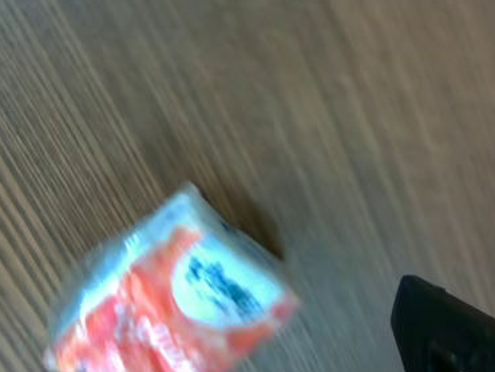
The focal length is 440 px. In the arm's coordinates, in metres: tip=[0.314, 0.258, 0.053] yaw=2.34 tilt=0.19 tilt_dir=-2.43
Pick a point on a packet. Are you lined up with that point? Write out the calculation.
Packet: at (183, 299)
Where the gripper would land: (183, 219)
Gap right in the picture: about 0.000 m
Gap up in the picture: about -0.025 m
Picture right, in the arm's axes = (cos(yaw), sin(yaw)) = (cos(2.34), sin(2.34)) = (-0.696, 0.718)
Picture up, in the arm's axes = (-sin(yaw), cos(yaw)) = (-0.718, -0.696)
Move = gap right * picture right + gap up * picture up = 0.000 * (-0.696, 0.718) + (-0.025) * (-0.718, -0.696) = (0.018, 0.017) m
New position = tip + move = (0.314, 0.258) + (0.018, 0.017) = (0.332, 0.275) m
Length of the move = sqrt(0.018^2 + 0.017^2) = 0.025 m
Lined up (within 0.02 m)? 0.025 >= 0.02, so no
